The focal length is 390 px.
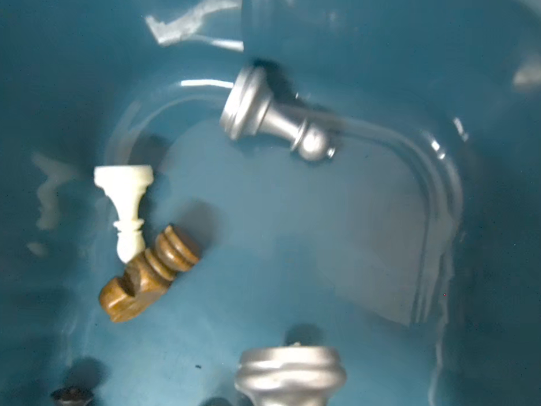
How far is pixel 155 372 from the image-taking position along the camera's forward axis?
14.6cm

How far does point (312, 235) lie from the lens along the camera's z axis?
5.82 inches

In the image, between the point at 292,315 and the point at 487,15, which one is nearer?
the point at 487,15

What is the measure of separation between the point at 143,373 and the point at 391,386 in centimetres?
9.4

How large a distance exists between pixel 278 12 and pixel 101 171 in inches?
3.12

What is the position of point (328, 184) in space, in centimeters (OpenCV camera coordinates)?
(2.3, -0.6, 14.9)

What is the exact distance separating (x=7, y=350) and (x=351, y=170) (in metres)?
0.131

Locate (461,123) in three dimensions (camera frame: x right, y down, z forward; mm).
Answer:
(67, -25, 133)

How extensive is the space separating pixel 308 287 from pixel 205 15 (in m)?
0.091

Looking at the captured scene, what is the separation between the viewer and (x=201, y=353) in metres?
0.145

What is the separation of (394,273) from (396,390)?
1.62 inches

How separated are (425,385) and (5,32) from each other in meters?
0.166

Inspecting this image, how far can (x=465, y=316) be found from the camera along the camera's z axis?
134 millimetres

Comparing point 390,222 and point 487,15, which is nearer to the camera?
point 487,15

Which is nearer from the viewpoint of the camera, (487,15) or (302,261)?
(487,15)

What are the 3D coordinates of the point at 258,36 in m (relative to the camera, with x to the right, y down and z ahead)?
(-0.003, -0.049, 0.130)

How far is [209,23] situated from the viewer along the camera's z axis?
0.420 feet

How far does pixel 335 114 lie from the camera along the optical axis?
5.93 inches

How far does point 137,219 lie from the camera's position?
149 mm

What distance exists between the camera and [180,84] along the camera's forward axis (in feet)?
0.504

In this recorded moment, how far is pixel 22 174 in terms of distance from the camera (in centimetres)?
12.6
